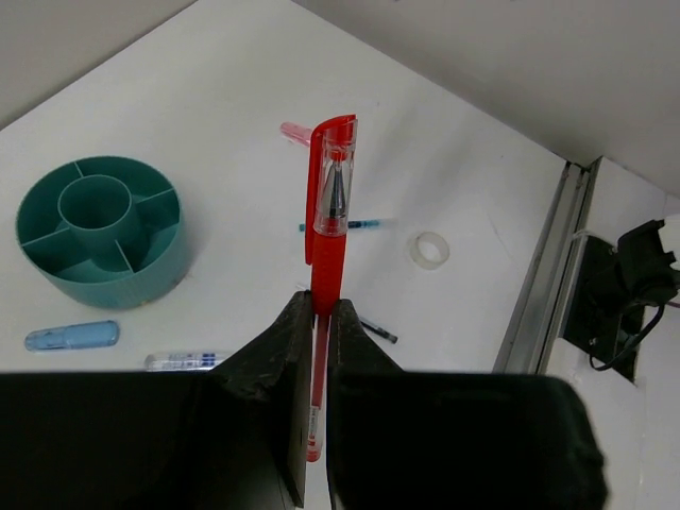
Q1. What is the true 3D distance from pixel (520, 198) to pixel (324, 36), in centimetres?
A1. roughly 45 cm

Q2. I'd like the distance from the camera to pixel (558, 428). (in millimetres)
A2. Looks like 31 mm.

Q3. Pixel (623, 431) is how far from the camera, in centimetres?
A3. 53 cm.

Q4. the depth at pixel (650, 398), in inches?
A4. I'd estimate 22 in.

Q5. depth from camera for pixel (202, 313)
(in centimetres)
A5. It's about 48 cm away.

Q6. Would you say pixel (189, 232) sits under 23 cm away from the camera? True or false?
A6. False

